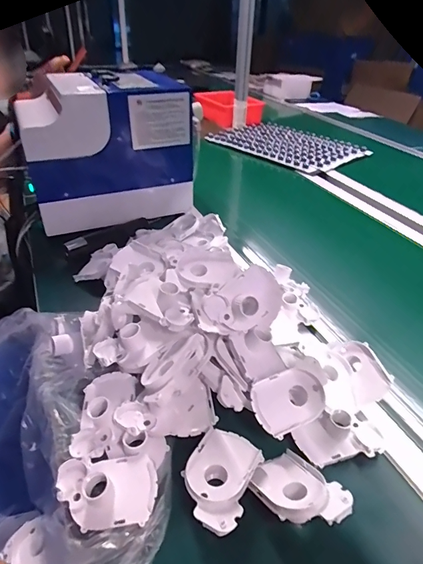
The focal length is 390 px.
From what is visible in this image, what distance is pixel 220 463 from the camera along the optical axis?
41.4 cm

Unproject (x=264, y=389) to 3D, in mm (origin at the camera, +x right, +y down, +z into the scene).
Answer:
(62, 126, 453)

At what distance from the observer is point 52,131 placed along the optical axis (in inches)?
26.51

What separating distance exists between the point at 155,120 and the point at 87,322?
422 mm

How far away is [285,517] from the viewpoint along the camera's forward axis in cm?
36.2

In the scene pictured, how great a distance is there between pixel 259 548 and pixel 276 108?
189.3cm

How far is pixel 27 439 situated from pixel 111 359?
0.19 meters

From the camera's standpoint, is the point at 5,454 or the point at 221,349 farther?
the point at 5,454

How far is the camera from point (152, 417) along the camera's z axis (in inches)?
17.47

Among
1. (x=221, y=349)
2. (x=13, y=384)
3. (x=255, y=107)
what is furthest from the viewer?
(x=255, y=107)

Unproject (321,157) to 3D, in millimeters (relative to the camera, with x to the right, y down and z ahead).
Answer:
(344, -388, 1208)

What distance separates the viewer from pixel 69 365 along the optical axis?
1.740 ft

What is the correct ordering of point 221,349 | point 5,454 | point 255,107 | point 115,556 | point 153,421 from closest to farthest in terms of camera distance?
point 115,556 < point 153,421 < point 221,349 < point 5,454 < point 255,107

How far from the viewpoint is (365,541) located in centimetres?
38.0

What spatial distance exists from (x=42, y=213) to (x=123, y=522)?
0.59 meters

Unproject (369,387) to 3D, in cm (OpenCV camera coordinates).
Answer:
(20.2, 13.5, 49.7)

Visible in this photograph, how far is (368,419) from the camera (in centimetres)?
47.5

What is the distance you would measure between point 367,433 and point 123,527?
0.948 ft

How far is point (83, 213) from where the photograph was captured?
80.0 centimetres

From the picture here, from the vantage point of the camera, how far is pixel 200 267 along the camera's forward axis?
54.3 centimetres

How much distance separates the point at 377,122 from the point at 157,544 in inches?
74.04

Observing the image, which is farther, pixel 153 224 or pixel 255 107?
pixel 255 107

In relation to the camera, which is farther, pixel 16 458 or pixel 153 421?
pixel 16 458
